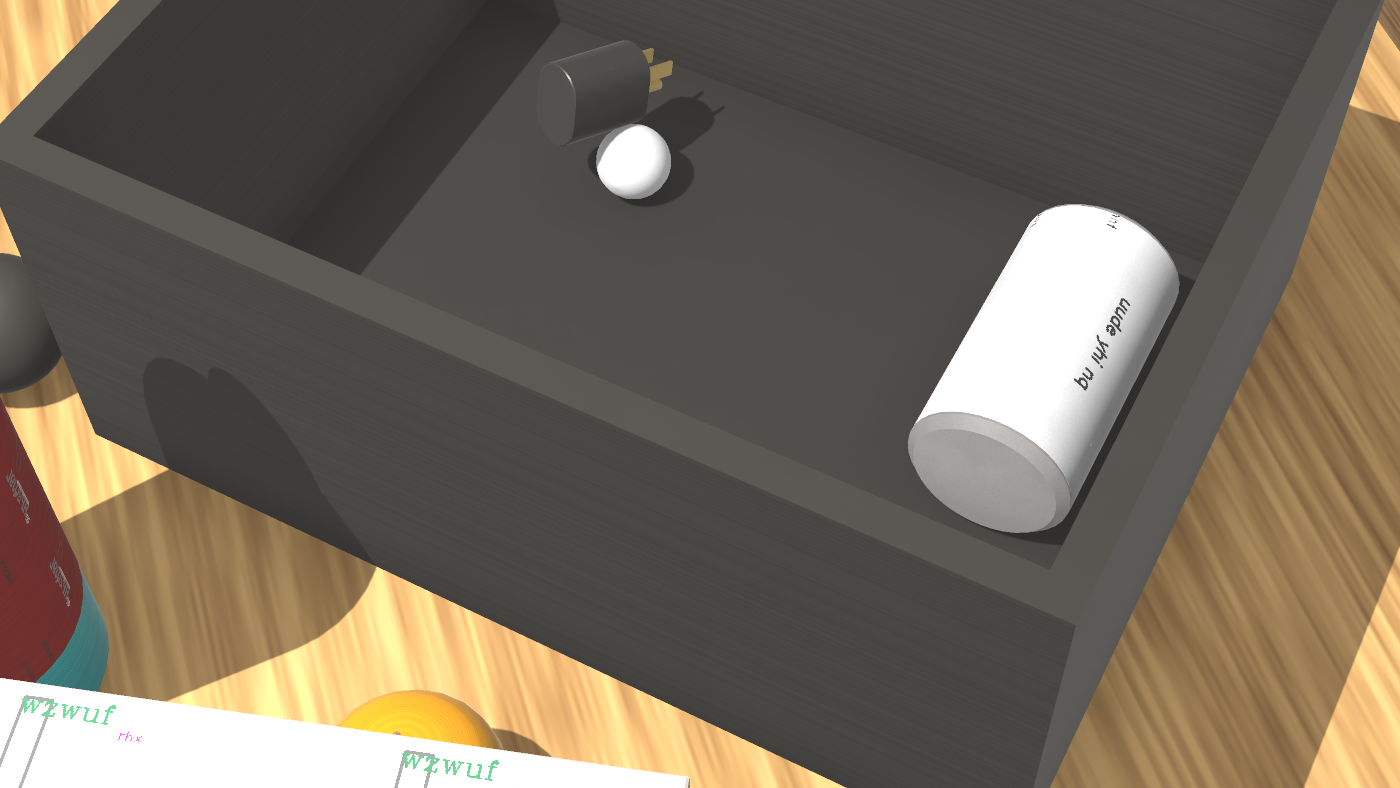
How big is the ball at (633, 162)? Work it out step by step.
Actual size ≈ 3.1 cm
Opposite edges: (633, 124), (633, 198)
Apparent size = 198 - 124 = 74 px
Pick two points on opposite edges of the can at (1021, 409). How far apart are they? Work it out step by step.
Actual size ≈ 13.3 cm
Opposite edges: (966, 518), (1121, 214)
Apparent size = sqrt((1121 - 966)^2 + (518 - 214)^2) = 341 px
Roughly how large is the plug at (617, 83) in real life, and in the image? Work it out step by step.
Actual size ≈ 6.3 cm
Opposite edges: (537, 110), (672, 65)
Apparent size = sqrt((672 - 537)^2 + (110 - 65)^2) = 142 px
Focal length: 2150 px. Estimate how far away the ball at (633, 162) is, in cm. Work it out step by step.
Depth = focal length * actual size / apparent size = 2150 * 3.1 / 74 = 90.1 cm
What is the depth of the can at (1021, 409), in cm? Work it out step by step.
Depth = focal length * actual size / apparent size = 2150 * 13.3 / 341 = 83.9 cm
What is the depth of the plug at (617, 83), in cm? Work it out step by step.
Depth = focal length * actual size / apparent size = 2150 * 6.3 / 142 = 95.4 cm
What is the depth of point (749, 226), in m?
0.92
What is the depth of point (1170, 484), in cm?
73.9
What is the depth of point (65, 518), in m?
0.84
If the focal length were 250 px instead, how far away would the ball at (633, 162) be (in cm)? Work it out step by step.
Depth = focal length * actual size / apparent size = 250 * 3.1 / 74 = 10.5 cm
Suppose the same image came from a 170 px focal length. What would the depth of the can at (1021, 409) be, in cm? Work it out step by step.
Depth = focal length * actual size / apparent size = 170 * 13.3 / 341 = 6.6 cm
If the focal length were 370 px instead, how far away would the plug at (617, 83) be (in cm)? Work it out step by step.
Depth = focal length * actual size / apparent size = 370 * 6.3 / 142 = 16.4 cm
